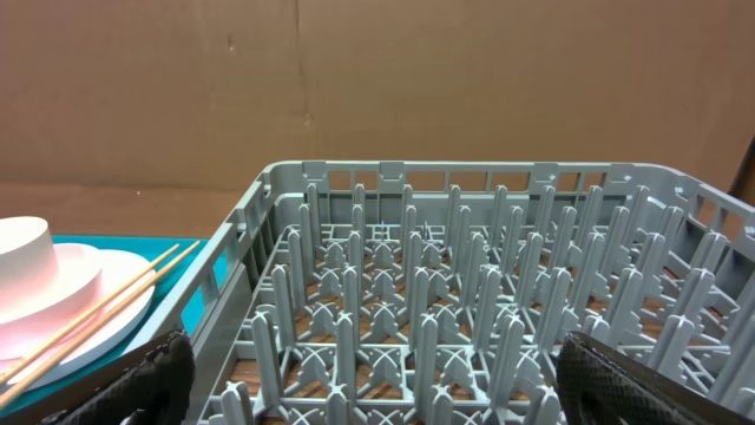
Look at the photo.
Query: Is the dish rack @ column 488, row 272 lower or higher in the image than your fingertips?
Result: higher
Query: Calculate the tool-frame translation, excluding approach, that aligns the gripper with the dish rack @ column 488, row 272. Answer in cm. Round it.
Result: right by 8; down by 8
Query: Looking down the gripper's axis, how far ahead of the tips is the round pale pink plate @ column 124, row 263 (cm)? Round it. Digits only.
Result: 26
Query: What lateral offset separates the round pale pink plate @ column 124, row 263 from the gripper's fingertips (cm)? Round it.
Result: left by 26
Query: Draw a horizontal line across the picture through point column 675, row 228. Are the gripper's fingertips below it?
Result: yes
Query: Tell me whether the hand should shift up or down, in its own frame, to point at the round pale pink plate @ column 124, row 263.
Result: down
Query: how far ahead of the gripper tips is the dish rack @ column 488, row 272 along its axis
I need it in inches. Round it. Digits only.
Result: 6
